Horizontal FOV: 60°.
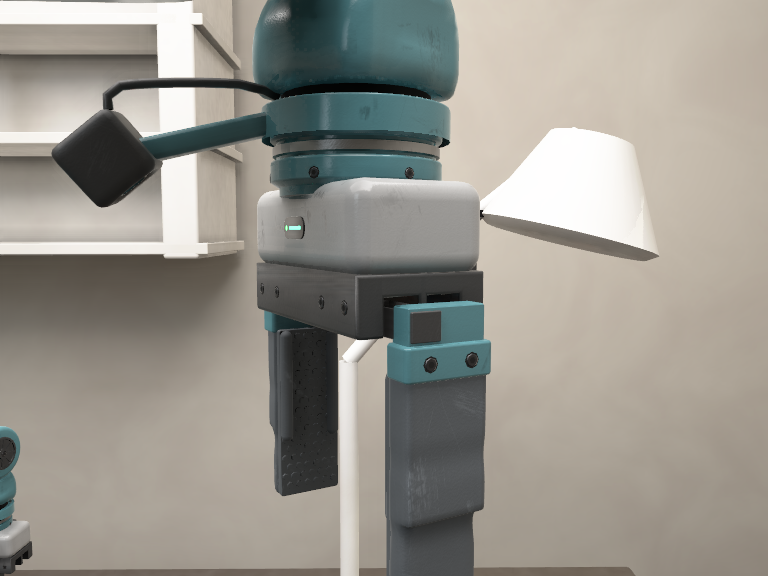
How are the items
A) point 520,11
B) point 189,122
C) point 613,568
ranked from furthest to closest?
point 520,11 → point 189,122 → point 613,568

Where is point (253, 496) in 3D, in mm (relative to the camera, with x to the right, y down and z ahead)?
(-384, 614, 1963)

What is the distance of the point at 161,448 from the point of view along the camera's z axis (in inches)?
76.72

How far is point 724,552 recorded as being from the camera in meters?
1.989

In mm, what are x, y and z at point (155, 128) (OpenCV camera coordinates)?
(-574, -401, 1675)

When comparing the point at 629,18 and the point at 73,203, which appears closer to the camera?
the point at 73,203

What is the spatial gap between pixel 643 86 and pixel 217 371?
145.7cm

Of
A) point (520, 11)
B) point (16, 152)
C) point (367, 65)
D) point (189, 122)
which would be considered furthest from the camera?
point (520, 11)

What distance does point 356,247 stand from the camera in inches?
7.95

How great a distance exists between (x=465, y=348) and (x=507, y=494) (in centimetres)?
189.3

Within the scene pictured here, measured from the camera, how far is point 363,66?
0.695ft

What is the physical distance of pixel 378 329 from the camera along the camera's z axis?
0.206 metres

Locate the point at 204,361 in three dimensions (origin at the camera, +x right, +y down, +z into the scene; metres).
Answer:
(-0.519, 0.213, 1.928)

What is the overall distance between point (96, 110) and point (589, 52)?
132.7 cm

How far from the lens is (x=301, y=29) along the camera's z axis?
0.222m

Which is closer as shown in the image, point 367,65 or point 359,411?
point 367,65

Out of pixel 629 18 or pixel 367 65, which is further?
pixel 629 18

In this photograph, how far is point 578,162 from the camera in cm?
88.0

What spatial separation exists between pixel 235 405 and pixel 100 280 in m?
0.526

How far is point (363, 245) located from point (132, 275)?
1.847 metres

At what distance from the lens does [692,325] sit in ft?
6.335

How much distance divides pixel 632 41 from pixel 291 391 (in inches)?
74.08

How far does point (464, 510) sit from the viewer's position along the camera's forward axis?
8.23 inches
